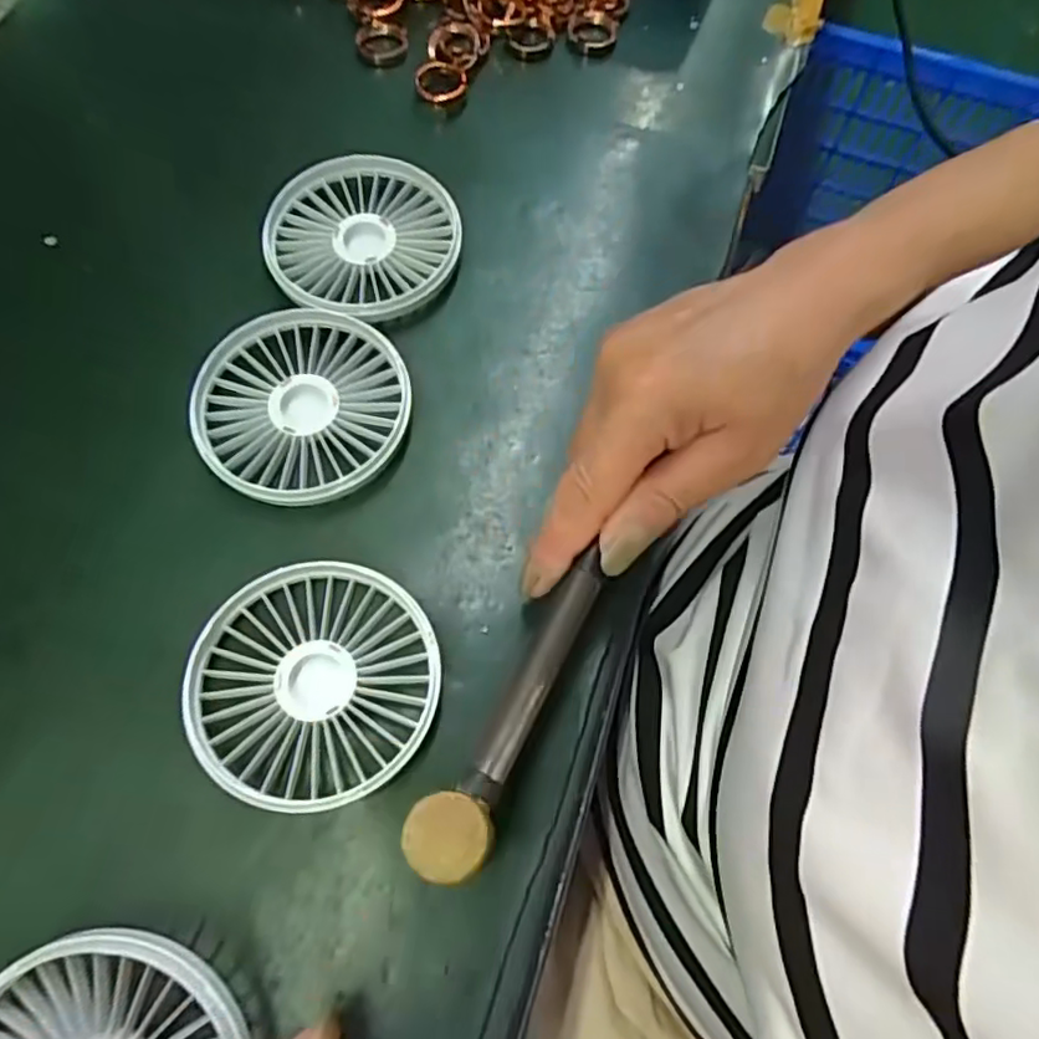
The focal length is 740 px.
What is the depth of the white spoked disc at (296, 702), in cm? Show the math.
Edge pixels: (181, 687), (440, 687)
True size ~ 9.5 cm
Size in pixels = 440 - 181 = 259 px
Distance from the camera = focal length * true size / size in pixels = 740 * 9.5 / 259 = 27.1 cm
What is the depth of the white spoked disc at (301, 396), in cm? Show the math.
Edge pixels: (189, 404), (412, 404)
True size ~ 9.4 cm
Size in pixels = 412 - 189 = 223 px
Distance from the camera = focal length * true size / size in pixels = 740 * 9.4 / 223 = 31.2 cm
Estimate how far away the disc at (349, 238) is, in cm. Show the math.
Edge pixels: (261, 238), (462, 238)
True size ~ 9.3 cm
Size in pixels = 462 - 261 = 201 px
Distance from the camera = focal length * true size / size in pixels = 740 * 9.3 / 201 = 34.2 cm
